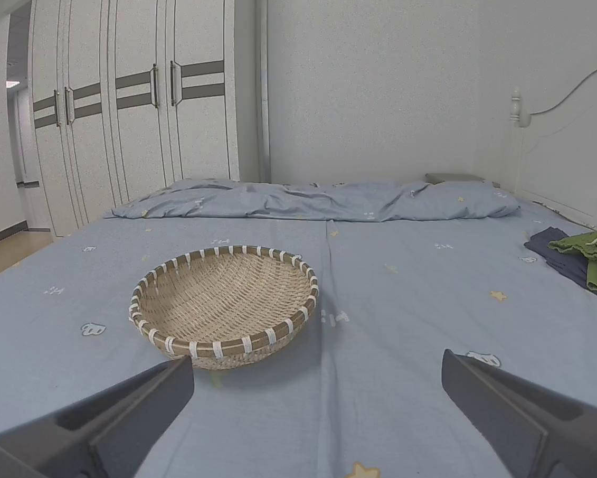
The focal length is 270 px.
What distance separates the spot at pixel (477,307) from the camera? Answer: Approx. 42.1 centimeters
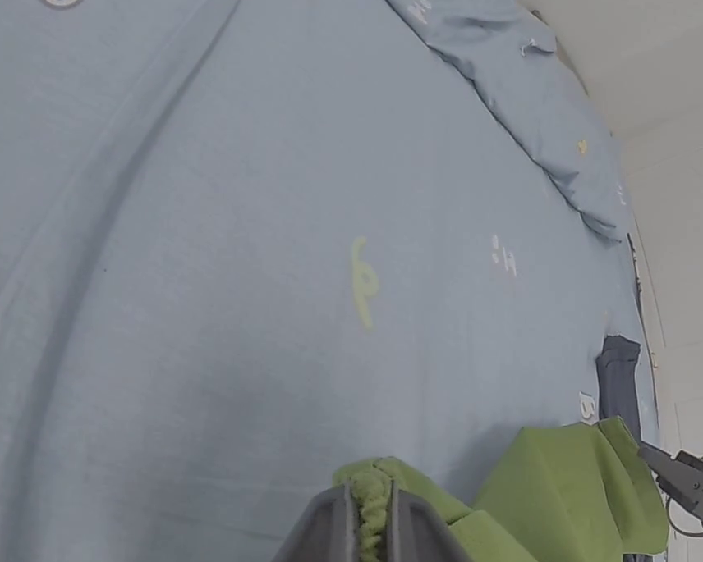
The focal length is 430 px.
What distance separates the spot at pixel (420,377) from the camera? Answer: Approx. 25.1 centimeters
